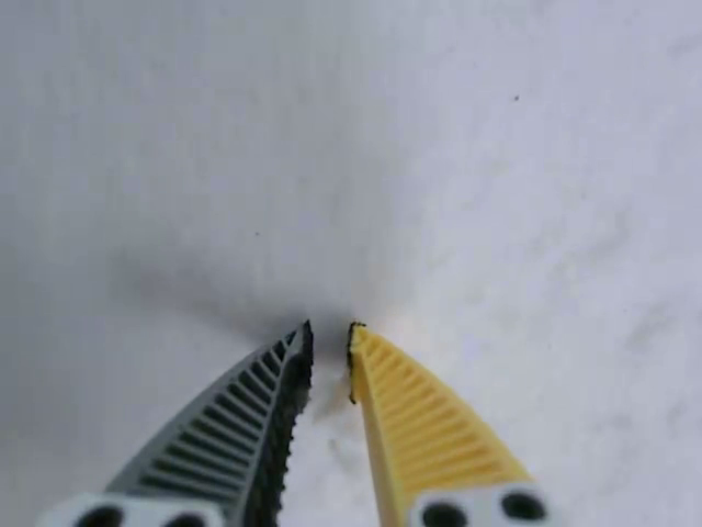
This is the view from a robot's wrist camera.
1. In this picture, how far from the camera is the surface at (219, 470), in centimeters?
Close to 8.4 cm.
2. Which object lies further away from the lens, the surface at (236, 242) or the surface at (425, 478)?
The surface at (236, 242) is more distant.
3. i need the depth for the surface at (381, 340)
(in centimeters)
It's 12.0 cm away.
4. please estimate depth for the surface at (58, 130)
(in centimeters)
11.8 cm or so.
